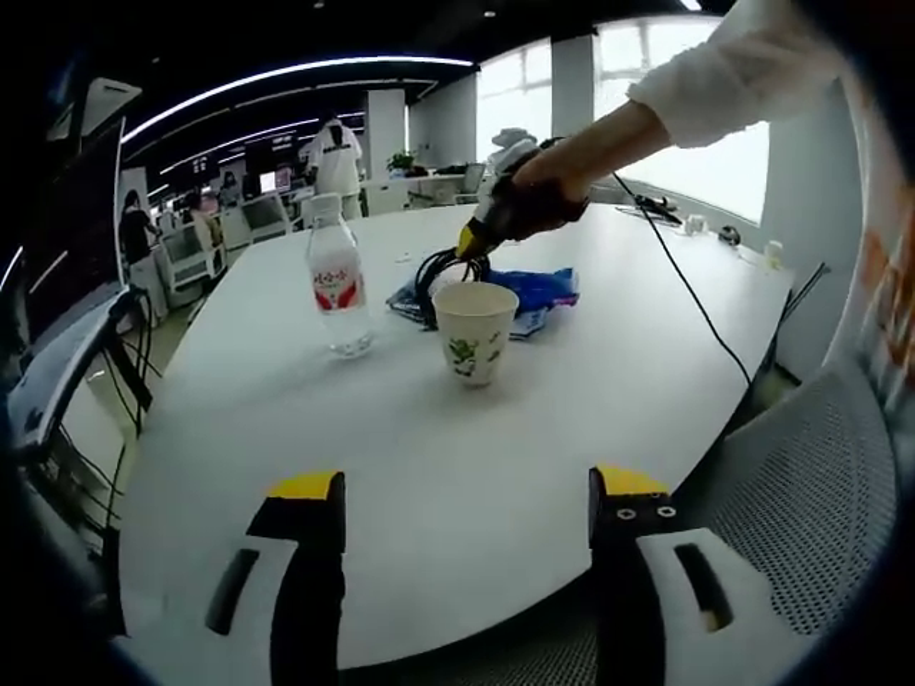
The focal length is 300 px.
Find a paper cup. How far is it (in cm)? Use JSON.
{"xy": [465, 346], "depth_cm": 25.4}
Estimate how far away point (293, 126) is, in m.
3.961
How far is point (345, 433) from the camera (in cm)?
23.4
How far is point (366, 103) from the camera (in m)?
4.298
